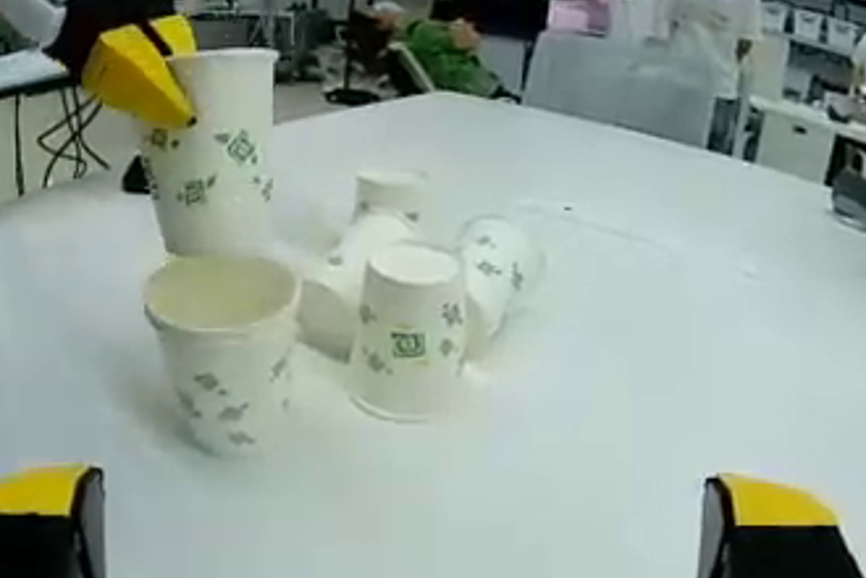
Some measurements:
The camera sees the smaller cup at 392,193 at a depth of 41.2 cm.
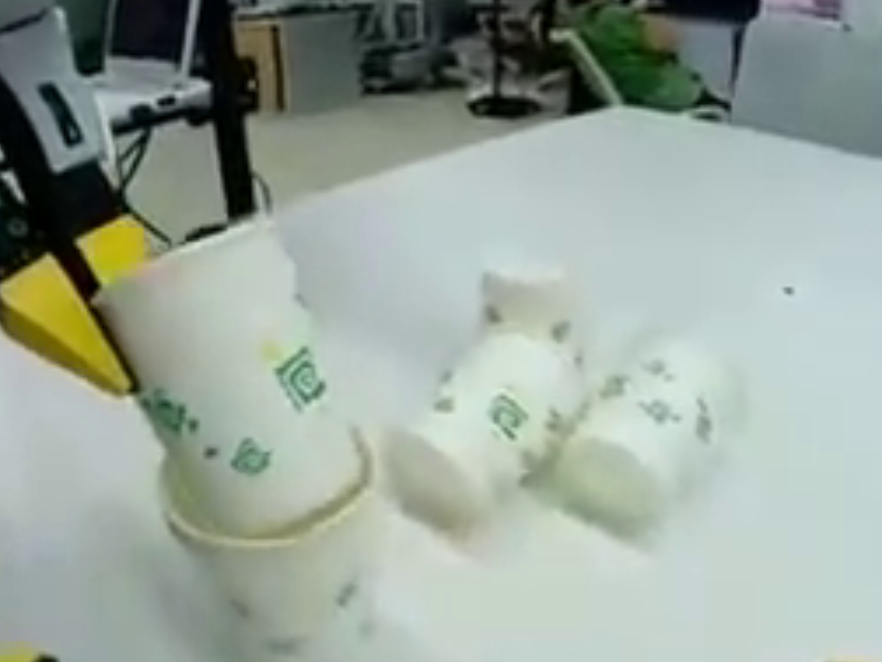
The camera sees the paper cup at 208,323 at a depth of 20.0 cm.
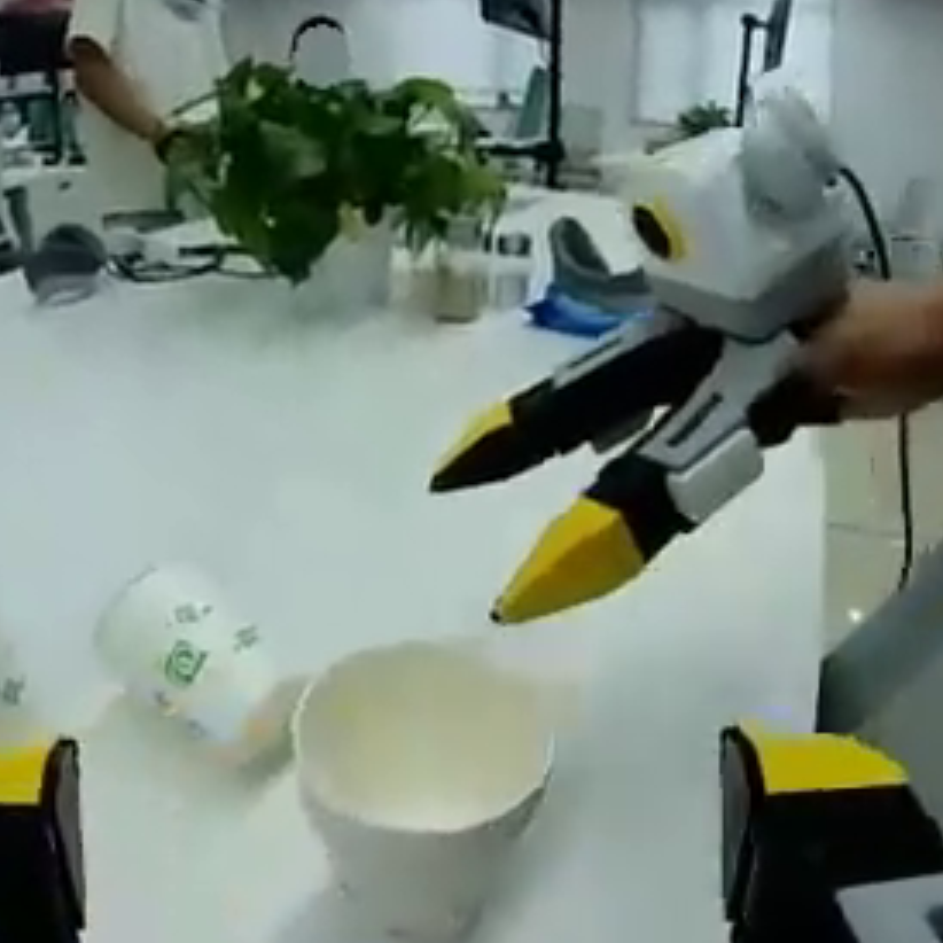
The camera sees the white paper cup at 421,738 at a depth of 20.0 cm.
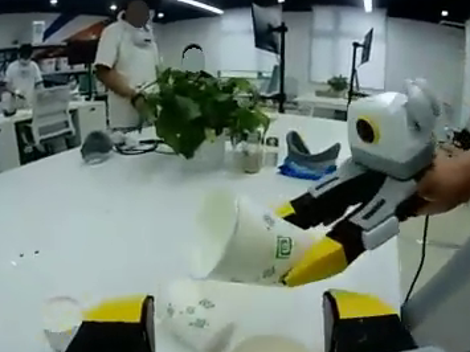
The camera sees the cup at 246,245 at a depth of 18.0 cm.
